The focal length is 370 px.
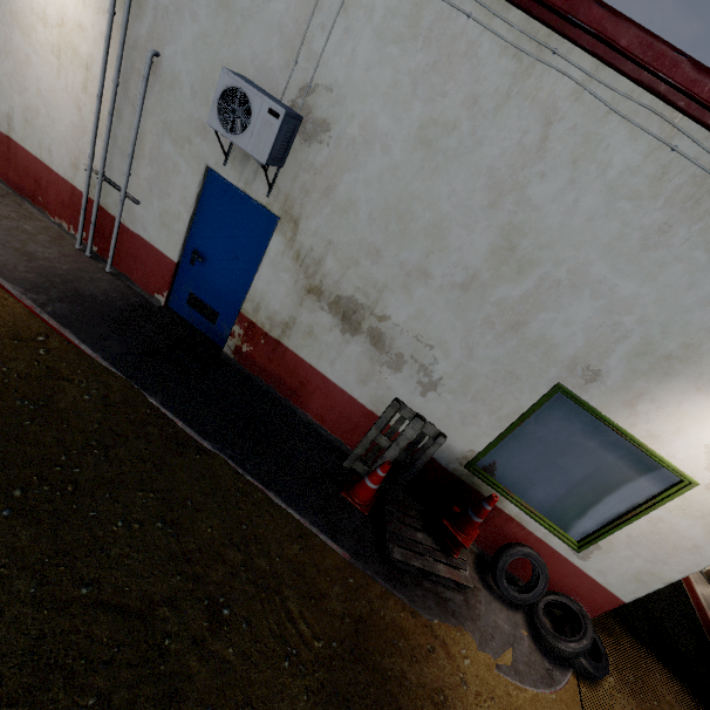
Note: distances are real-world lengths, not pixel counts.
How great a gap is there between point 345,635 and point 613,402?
3.53 m

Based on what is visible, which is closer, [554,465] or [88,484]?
[88,484]

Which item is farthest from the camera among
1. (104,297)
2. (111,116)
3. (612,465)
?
(104,297)

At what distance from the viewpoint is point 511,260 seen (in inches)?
148

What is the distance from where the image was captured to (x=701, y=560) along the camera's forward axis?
4.18m

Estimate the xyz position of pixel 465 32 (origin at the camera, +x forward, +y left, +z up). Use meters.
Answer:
(3.25, -0.95, 2.76)

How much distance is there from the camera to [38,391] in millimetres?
3752

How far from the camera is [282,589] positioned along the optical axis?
3.53 meters

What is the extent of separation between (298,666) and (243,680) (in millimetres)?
467

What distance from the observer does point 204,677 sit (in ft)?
9.07

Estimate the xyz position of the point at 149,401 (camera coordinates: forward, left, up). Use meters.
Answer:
(4.31, 2.38, -0.54)

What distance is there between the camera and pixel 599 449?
4181 millimetres

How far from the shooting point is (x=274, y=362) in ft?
17.2

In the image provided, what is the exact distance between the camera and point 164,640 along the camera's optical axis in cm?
282

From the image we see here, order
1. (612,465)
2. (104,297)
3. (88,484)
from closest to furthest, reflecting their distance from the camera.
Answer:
(88,484)
(612,465)
(104,297)

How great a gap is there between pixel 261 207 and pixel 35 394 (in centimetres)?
312

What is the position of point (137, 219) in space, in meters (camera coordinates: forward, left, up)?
(5.18, 3.01, 1.87)

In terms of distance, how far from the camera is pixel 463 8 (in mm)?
3202

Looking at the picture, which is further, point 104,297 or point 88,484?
point 104,297

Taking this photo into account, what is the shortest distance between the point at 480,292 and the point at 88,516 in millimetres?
4210

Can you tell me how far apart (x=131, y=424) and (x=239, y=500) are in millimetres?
1419

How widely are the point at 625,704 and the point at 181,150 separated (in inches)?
340
